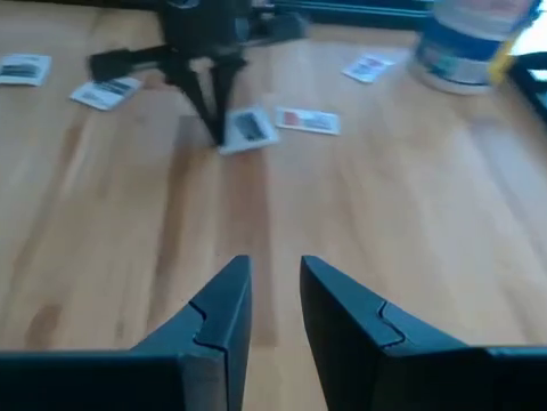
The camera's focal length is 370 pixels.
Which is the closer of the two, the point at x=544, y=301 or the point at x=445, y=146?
The point at x=544, y=301.
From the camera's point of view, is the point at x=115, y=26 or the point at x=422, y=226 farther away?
The point at x=115, y=26.
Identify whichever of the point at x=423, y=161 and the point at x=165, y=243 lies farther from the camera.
The point at x=423, y=161.
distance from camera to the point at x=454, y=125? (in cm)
42.4cm.
